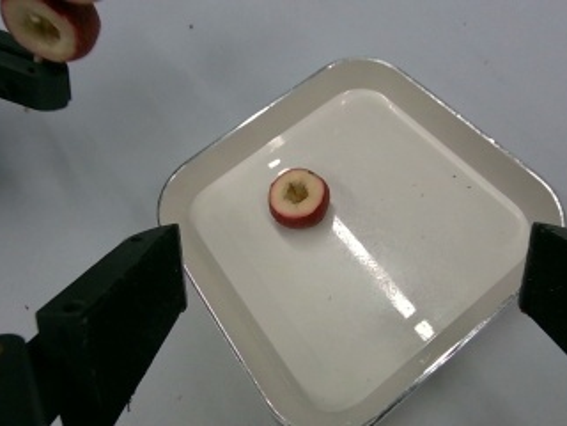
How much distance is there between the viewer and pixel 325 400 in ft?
0.519

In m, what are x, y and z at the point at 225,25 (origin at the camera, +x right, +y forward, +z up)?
(-0.041, 0.279, 0.134)

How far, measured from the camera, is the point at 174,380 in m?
0.178

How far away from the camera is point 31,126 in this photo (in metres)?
0.274

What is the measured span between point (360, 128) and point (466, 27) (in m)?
0.100

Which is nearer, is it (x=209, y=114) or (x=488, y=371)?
(x=488, y=371)

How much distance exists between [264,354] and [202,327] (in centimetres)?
3.4

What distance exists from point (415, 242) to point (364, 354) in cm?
5.6

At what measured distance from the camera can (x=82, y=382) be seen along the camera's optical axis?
63 mm

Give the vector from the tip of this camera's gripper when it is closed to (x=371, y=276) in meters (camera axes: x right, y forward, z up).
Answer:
(0.022, 0.064, -0.023)

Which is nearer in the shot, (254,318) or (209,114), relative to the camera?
(254,318)

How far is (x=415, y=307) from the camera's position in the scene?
16.5 cm

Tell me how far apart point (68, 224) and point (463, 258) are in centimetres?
21.4

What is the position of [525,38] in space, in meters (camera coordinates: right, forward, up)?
(0.145, 0.217, 0.105)

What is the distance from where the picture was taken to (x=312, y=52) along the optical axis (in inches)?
9.79

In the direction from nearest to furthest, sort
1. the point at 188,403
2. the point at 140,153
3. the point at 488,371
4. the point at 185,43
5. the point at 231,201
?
1. the point at 488,371
2. the point at 188,403
3. the point at 231,201
4. the point at 140,153
5. the point at 185,43

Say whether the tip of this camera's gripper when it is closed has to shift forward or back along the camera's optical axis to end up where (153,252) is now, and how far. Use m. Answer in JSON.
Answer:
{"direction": "back", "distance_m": 0.030}

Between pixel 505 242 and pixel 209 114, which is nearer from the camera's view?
pixel 505 242

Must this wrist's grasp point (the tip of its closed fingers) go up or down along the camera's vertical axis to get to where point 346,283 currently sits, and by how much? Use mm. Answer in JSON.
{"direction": "down", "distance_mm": 26}

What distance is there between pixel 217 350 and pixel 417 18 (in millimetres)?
231

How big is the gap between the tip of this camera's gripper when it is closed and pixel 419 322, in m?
0.076

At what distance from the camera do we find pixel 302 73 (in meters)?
0.243

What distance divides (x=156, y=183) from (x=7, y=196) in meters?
0.098

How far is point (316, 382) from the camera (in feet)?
0.531

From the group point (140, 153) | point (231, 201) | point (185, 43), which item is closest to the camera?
point (231, 201)

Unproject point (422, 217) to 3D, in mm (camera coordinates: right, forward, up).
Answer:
(68, 182, -2)

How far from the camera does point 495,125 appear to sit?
19.7cm
